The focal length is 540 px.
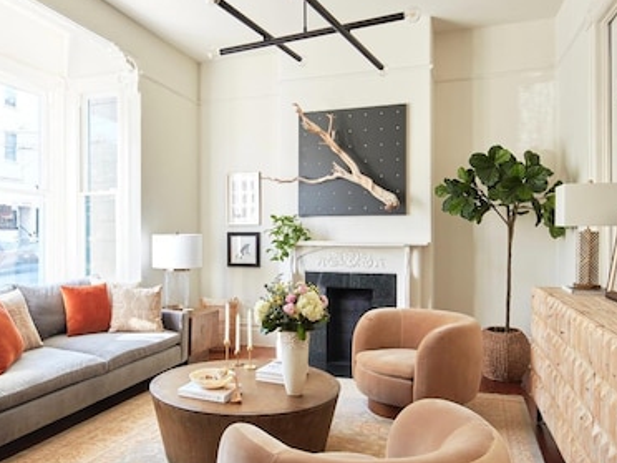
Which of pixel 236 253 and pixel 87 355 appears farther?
pixel 236 253

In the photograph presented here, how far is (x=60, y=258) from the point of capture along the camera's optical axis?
5116 mm

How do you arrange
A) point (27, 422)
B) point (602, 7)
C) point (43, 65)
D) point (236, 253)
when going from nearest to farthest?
point (27, 422) → point (602, 7) → point (43, 65) → point (236, 253)

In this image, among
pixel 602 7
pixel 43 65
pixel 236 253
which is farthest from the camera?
pixel 236 253

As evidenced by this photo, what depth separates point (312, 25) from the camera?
514 centimetres

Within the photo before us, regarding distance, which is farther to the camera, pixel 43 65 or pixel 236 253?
pixel 236 253

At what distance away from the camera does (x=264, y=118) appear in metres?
5.91

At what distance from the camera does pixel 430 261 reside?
17.0 feet

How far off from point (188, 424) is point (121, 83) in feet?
11.8

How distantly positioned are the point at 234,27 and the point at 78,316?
9.97 feet

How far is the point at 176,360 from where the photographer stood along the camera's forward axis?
443cm

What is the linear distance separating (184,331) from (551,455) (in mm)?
2767

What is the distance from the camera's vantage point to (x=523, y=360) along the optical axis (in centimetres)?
463

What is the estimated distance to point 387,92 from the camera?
522cm

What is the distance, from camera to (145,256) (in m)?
5.16

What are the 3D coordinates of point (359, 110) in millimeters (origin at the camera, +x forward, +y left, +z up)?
(5271, -470, 1168)

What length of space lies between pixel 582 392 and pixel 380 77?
3582mm

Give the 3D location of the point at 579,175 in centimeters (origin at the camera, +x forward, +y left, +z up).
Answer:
(434, -204, 43)

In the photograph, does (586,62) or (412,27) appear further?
(412,27)

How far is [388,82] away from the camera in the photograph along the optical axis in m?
5.21

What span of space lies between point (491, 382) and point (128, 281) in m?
3.31

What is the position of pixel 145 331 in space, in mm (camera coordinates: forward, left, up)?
(4285, 1331, -805)

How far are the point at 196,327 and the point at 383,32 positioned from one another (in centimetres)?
324
